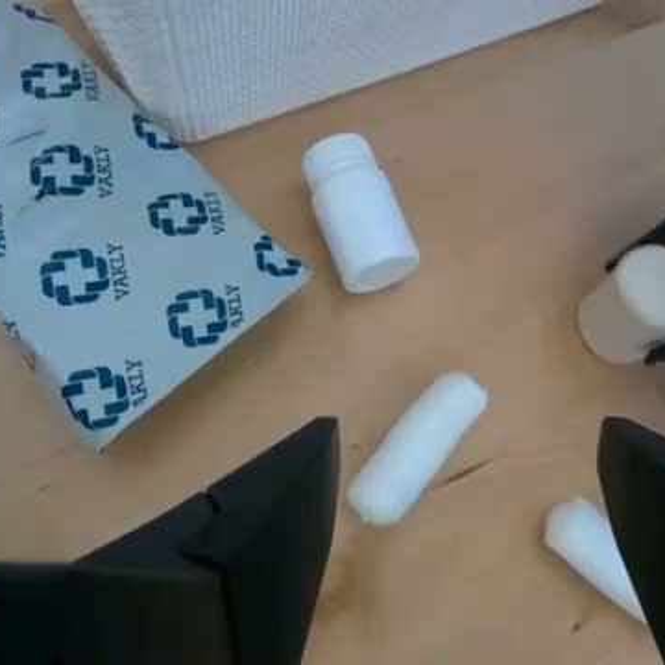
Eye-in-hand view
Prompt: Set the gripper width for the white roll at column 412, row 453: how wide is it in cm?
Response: 2.8

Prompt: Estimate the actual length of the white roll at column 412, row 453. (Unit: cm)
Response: 8.1

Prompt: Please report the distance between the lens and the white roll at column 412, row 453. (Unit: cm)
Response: 26.5

